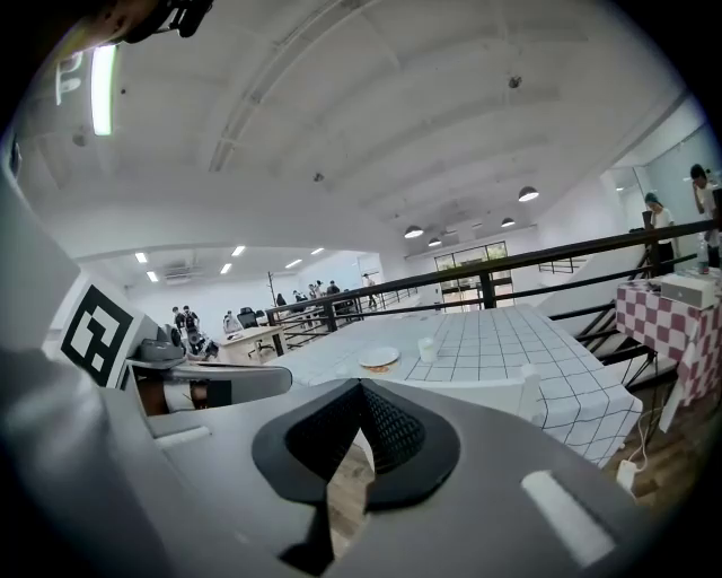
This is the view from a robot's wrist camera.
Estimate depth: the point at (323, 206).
It's 11.5 feet away.
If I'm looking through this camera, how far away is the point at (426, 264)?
Estimated at 19.0 feet.
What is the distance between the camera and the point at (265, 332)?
Looks like 6.5 feet.
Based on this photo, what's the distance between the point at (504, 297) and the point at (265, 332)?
Roughly 8.0 feet.
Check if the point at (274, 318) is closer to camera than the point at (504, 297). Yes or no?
No
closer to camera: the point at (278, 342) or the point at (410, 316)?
I'd say the point at (410, 316).
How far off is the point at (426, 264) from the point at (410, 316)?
I get 17.1 feet.
